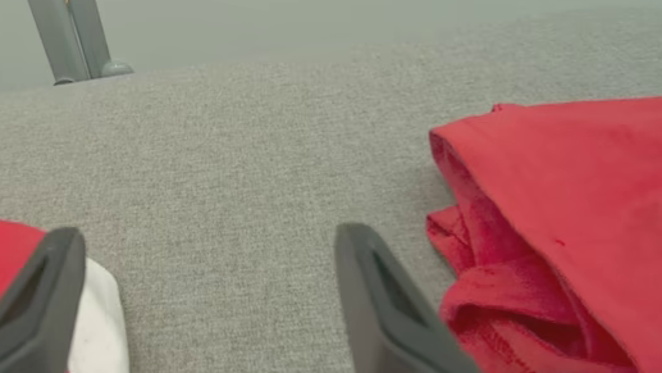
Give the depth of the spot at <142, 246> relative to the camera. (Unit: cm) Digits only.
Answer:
24.7
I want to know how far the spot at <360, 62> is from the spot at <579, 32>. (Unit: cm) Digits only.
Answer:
13.0
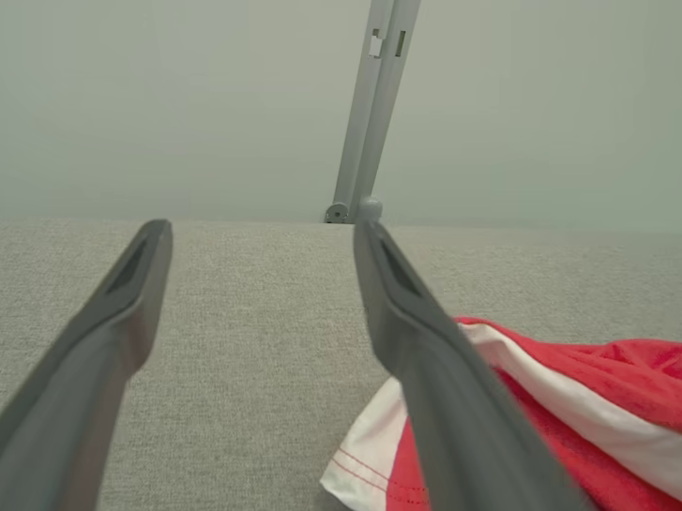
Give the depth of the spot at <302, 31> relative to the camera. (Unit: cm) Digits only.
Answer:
57.5
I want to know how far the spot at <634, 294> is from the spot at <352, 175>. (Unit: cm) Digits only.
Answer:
40.9
